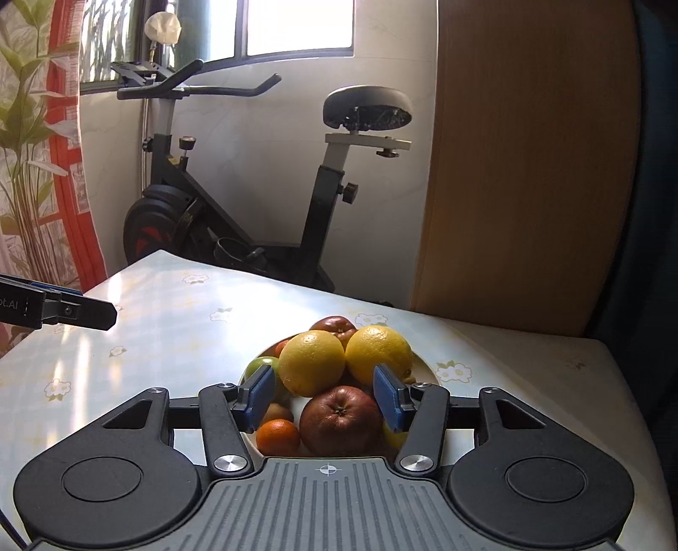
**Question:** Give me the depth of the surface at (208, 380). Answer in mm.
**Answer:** Approx. 320 mm

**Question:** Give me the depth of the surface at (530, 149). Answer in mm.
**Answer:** Approx. 308 mm

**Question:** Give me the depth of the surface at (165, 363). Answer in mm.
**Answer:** Approx. 339 mm

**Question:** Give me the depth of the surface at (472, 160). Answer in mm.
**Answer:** Approx. 346 mm

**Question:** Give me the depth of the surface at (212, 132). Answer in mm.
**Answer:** Approx. 1052 mm

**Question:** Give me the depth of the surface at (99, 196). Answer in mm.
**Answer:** Approx. 989 mm

